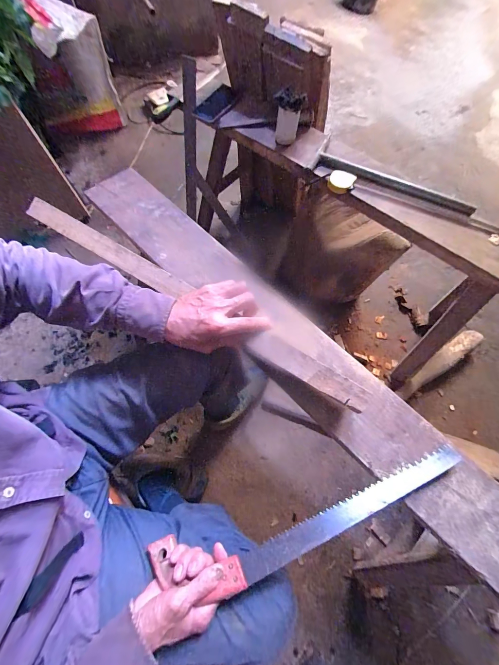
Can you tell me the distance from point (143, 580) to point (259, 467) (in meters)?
0.481

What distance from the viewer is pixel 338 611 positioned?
720 mm

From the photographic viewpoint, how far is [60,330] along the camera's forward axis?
3.290 feet

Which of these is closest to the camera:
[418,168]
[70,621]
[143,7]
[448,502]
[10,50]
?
[70,621]

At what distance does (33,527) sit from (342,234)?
0.982 metres

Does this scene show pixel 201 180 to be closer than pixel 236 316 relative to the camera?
No

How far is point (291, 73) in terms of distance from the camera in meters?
0.719

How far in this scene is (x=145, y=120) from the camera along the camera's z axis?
1.376 metres

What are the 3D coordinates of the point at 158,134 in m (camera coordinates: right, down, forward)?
(-0.450, -0.981, 1.400)

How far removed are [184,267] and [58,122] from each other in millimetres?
1365

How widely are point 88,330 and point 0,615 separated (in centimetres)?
82.2

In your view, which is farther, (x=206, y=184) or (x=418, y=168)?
(x=418, y=168)

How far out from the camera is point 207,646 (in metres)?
0.379

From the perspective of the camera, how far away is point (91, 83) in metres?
1.227

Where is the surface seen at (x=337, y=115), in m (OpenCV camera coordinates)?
(0.508, -1.253, 1.631)

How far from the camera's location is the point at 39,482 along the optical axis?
0.339 metres

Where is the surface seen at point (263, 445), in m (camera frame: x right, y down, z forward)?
(0.044, 0.345, 0.863)

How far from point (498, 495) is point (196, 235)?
0.709 m

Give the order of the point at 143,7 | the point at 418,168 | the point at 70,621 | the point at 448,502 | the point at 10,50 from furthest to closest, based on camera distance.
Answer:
the point at 418,168 > the point at 143,7 > the point at 10,50 > the point at 448,502 > the point at 70,621

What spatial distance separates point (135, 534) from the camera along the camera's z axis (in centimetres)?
45.3

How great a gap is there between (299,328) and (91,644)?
0.526m

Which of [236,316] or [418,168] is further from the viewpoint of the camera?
[418,168]

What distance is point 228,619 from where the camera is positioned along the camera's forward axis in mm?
392
